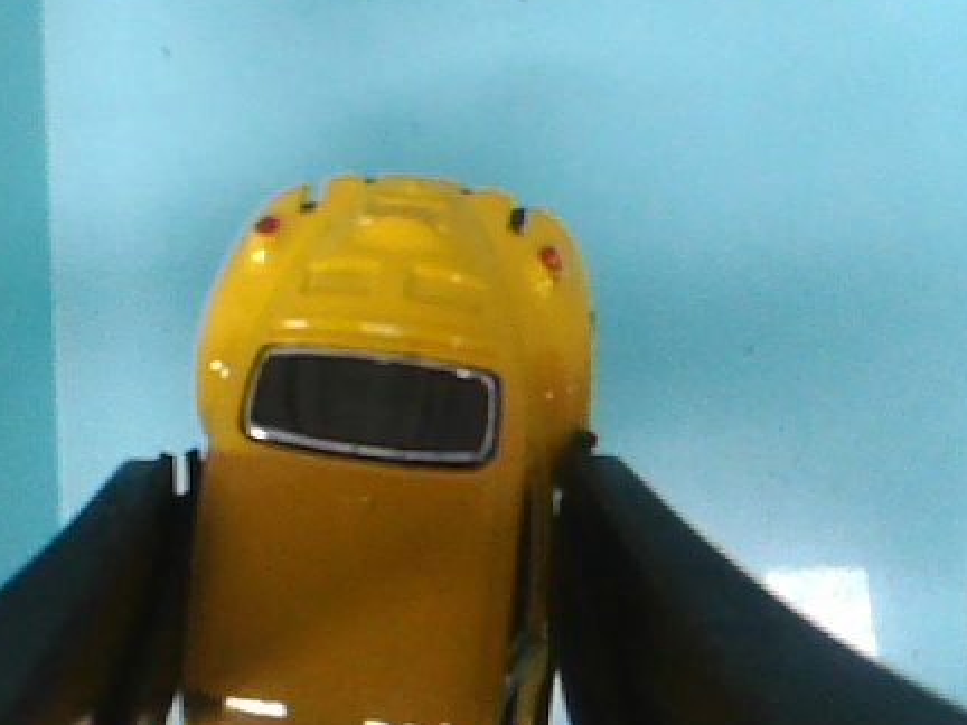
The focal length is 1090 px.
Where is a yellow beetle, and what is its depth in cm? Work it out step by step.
Position in the image: (395, 354)
Edges: (199, 515), (548, 532)
Size in pixels = sqrt((548 - 199)^2 + (532 - 515)^2) = 349 px
True size: about 3.7 cm
Distance from the camera = focal length * true size / size in pixels = 1090 * 3.7 / 349 = 11.6 cm
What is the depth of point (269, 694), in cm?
10.7
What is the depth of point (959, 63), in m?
0.233
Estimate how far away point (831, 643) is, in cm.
7.9
